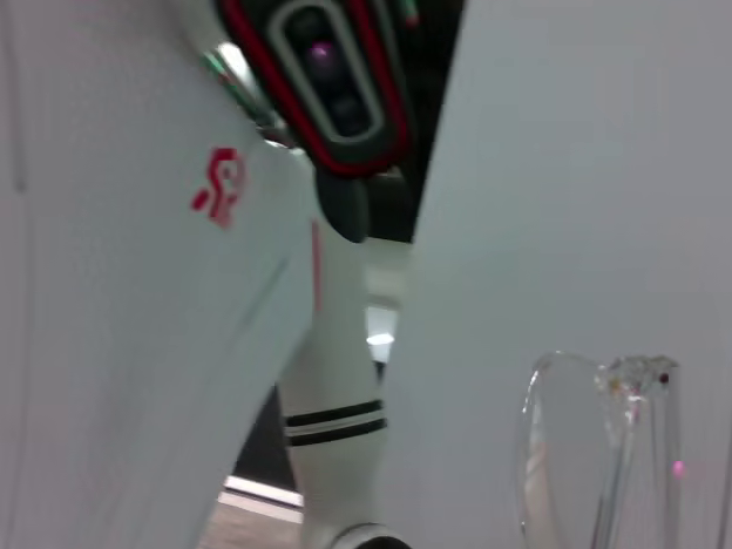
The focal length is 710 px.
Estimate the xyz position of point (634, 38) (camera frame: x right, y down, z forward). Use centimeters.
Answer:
(32.9, -29.0, 87.5)

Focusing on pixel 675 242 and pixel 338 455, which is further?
pixel 675 242

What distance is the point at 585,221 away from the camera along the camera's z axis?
0.831 meters

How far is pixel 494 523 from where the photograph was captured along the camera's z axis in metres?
0.760

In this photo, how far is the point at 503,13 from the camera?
3.041 feet

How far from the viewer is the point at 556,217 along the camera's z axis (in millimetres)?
839

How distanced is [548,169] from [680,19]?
0.807ft

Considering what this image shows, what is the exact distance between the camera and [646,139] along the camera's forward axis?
84.1cm

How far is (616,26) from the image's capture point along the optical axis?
885 mm

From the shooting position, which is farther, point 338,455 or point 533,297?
point 533,297

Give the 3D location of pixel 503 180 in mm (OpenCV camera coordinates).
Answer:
(168, -115, 866)

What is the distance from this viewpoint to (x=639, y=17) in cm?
88.1

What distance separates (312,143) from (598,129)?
0.660m

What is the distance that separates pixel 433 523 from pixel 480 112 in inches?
19.58

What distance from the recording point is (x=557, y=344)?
0.798m

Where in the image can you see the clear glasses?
(568, 462)

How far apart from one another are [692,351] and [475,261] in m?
0.254

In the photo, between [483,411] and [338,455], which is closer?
[338,455]
